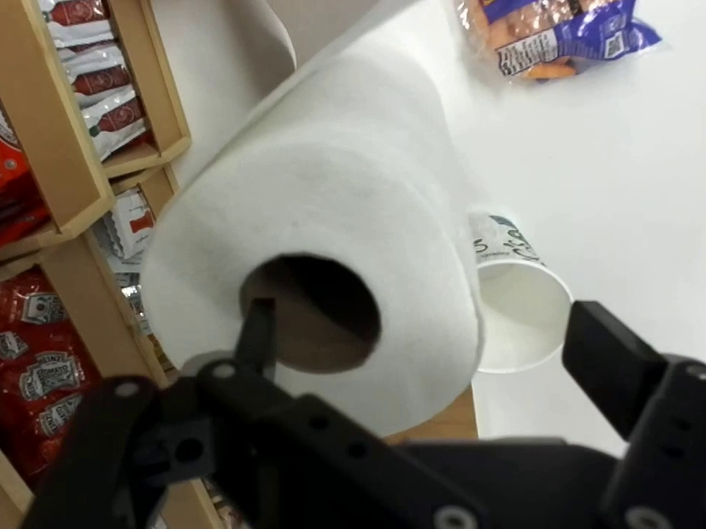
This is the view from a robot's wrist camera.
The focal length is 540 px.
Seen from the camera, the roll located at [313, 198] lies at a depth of 14.4 cm.
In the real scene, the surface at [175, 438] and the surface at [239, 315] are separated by 5.8 cm, point to point.
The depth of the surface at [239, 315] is 16.3 cm.
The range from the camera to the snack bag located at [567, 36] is 33.9 cm.
